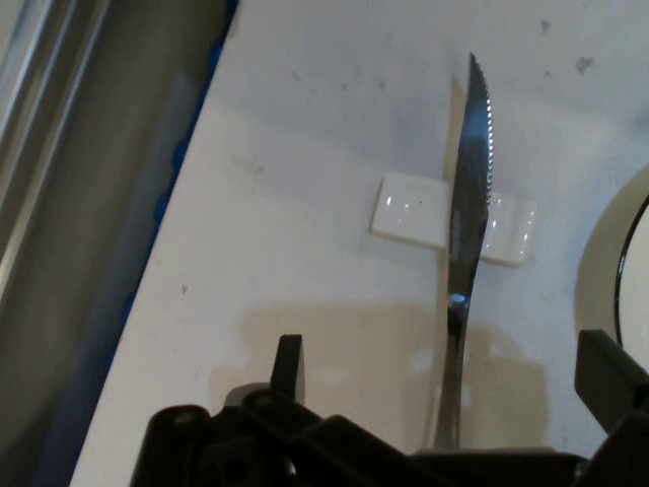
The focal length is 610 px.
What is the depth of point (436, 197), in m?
0.293
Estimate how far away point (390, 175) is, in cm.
30.1
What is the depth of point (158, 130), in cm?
56.4
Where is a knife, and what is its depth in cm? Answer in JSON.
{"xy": [467, 234], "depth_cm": 28.7}
